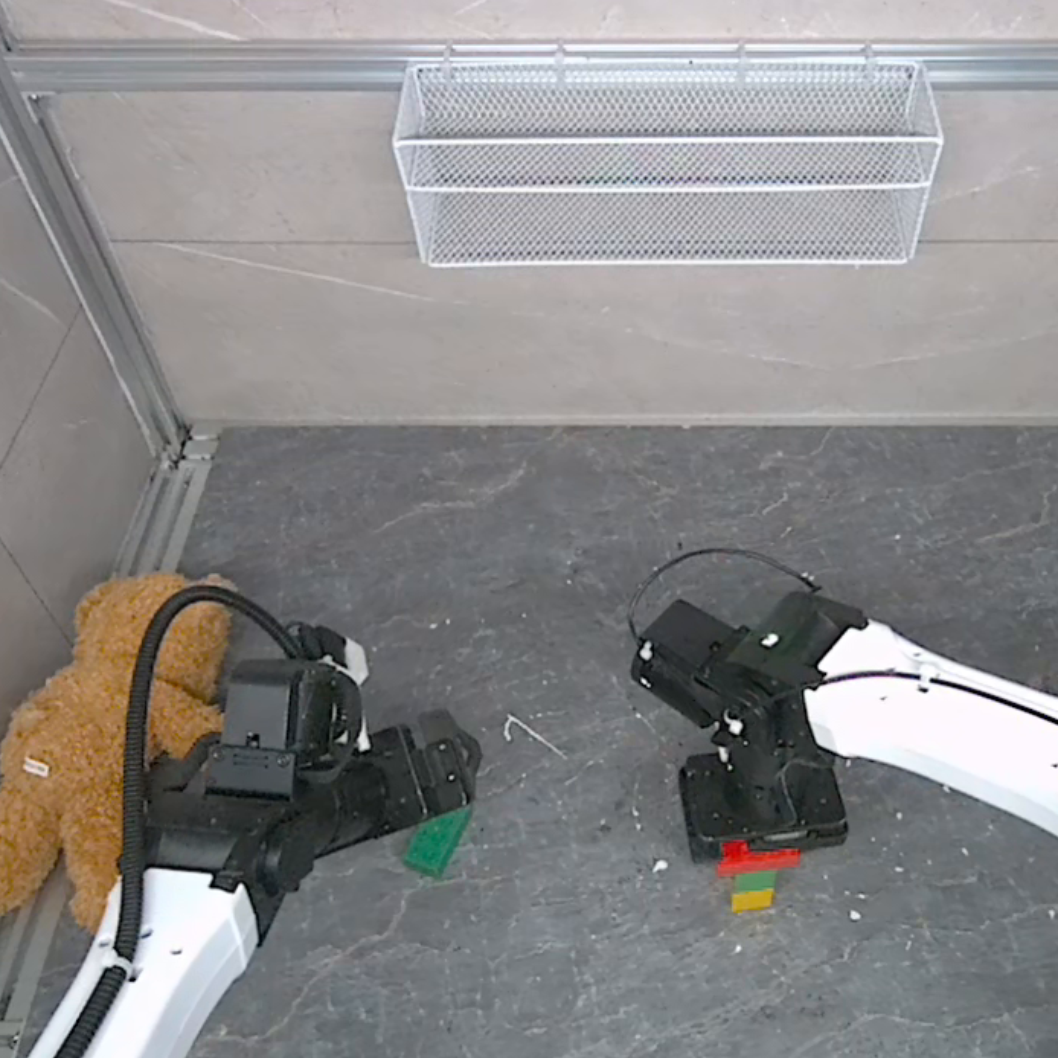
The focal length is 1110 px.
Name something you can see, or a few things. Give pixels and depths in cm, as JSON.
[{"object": "long green lego brick", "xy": [430, 843], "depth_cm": 91.2}, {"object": "white wire mesh basket", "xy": [543, 176], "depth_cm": 90.2}]
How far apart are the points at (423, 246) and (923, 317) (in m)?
0.529
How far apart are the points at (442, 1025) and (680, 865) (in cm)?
22.0
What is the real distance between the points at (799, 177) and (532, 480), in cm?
44.6
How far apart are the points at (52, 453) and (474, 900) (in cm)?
56.8
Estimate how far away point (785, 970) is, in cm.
86.2
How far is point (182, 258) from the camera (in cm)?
109.9
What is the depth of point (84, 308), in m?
1.102
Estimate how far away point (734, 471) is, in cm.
119.8
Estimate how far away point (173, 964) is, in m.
0.506
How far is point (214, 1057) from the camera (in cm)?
82.4
